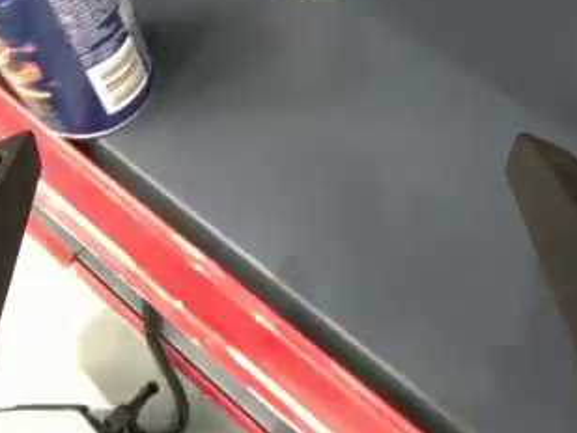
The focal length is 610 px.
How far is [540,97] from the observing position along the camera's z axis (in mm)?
274

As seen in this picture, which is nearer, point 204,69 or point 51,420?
point 204,69

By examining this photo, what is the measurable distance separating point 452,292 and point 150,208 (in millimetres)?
127

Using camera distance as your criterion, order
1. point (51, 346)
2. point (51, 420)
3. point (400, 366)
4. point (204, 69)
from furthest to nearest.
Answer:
point (51, 346), point (51, 420), point (204, 69), point (400, 366)

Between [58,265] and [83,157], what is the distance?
1025 millimetres

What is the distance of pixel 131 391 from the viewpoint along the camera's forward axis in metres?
1.12

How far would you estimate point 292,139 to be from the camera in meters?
0.27

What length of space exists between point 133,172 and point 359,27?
127mm

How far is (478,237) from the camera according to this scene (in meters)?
0.25

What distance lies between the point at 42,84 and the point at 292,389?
0.504 ft

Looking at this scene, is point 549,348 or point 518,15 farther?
point 518,15

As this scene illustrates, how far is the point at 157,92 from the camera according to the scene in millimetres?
279

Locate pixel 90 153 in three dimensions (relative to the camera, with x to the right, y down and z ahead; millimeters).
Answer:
(-92, -28, 272)

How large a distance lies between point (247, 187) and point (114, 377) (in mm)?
980

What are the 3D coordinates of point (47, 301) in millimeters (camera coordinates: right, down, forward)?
(-484, 171, 1189)

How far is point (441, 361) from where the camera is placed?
232mm

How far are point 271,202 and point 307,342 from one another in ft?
0.19

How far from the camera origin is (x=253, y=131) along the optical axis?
0.27 meters

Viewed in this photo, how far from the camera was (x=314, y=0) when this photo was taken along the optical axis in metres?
0.30

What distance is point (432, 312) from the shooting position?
23.9cm

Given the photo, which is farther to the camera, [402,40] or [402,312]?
[402,40]

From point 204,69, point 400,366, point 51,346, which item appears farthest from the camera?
point 51,346

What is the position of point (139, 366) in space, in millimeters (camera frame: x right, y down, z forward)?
(-282, 281, 1136)
